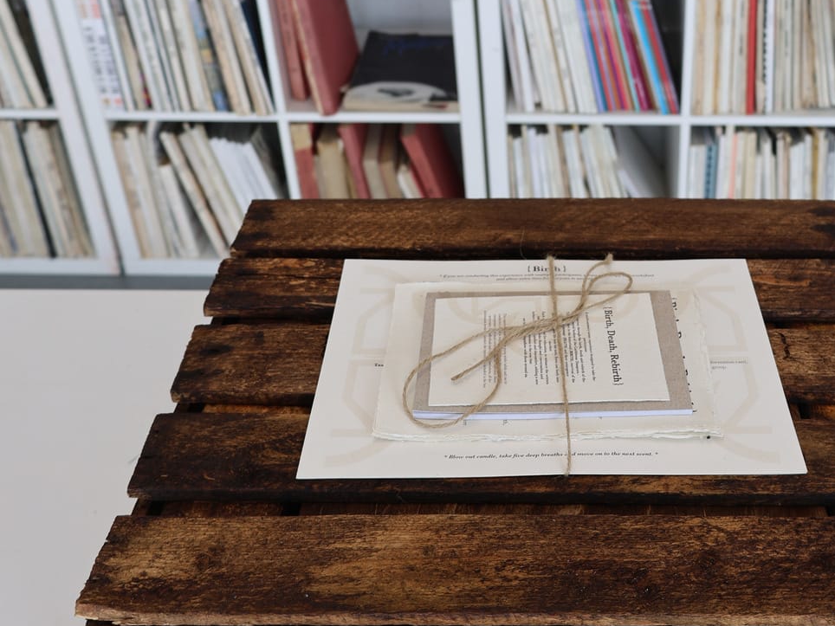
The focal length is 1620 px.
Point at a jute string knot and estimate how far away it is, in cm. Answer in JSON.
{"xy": [526, 331], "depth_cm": 115.0}
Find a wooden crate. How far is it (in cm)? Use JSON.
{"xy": [557, 566], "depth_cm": 97.4}
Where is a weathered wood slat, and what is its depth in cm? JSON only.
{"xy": [557, 573], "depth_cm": 96.9}
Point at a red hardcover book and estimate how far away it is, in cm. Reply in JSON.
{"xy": [321, 25], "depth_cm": 241.0}
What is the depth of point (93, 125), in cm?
247.0
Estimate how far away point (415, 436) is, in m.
1.064
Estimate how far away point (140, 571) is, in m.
0.975
